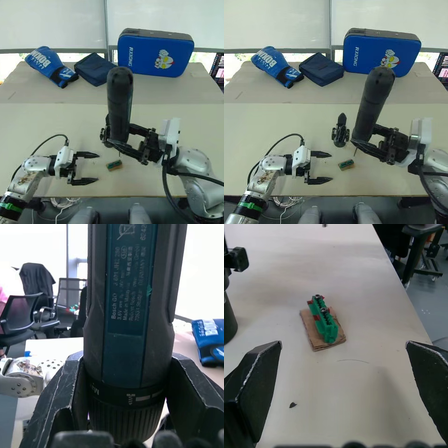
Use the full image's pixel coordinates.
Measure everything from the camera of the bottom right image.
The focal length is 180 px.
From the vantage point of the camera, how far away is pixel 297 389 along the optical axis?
0.110 m

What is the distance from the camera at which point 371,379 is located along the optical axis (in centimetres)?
11.9

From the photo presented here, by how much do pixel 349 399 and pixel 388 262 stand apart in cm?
23.1

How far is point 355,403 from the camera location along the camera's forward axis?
0.348 feet

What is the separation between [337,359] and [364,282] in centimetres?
12.5

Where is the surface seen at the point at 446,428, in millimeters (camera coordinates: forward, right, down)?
(69, 41, 34)

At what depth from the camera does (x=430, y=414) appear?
0.079 m

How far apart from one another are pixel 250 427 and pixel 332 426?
4.5 cm

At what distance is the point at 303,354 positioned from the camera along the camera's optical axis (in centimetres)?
13.2

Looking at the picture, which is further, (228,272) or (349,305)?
(349,305)

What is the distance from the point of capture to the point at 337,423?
0.319ft

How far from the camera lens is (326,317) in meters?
0.144

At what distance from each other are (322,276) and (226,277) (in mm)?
125

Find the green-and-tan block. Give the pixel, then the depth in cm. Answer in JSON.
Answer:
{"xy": [323, 321], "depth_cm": 13.8}

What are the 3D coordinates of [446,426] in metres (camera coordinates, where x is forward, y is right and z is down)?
(0.069, 0.041, 0.033)

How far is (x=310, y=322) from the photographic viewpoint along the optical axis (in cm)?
15.6

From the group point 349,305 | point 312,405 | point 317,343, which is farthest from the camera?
point 349,305

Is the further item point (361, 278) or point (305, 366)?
point (361, 278)
